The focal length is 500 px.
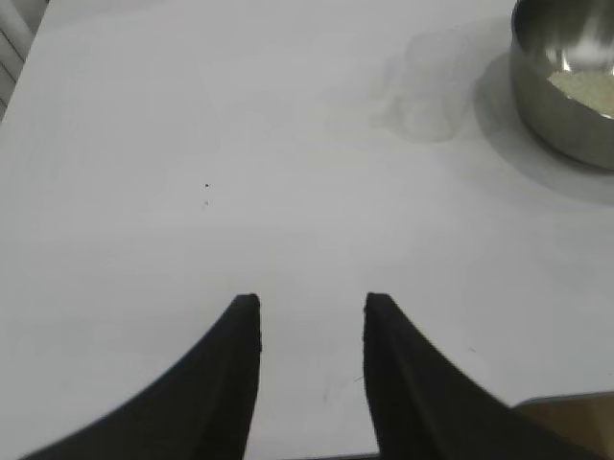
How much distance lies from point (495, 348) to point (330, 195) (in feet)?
0.571

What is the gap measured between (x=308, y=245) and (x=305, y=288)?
3.8 cm

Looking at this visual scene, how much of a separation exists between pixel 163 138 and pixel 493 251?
303 mm

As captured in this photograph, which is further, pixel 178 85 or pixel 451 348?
pixel 178 85

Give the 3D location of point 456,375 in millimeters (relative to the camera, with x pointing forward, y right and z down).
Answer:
(86, 25, 27)

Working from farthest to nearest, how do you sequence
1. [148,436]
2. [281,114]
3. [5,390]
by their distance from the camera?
[281,114]
[5,390]
[148,436]

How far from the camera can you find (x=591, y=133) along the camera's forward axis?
0.366 m

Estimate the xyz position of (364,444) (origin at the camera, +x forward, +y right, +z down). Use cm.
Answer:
(31.2, 3.2, 14.2)

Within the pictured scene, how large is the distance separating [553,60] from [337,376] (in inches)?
14.67

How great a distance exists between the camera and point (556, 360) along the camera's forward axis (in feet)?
1.125

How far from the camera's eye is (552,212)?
41.3 centimetres

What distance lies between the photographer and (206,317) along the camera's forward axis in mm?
359

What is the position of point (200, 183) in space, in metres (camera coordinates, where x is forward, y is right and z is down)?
(0.427, -0.097, -0.029)

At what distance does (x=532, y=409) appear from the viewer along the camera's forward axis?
318 millimetres

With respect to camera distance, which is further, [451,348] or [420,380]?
[451,348]

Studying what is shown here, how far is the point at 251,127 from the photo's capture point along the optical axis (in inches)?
18.24

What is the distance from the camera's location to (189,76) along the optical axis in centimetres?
50.5

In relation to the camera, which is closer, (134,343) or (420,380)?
(420,380)

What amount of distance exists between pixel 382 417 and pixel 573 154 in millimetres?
373

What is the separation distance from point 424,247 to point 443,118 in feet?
0.481

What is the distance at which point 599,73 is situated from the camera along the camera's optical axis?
18.94 inches

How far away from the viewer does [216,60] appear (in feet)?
1.702

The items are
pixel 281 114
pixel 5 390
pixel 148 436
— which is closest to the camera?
pixel 148 436
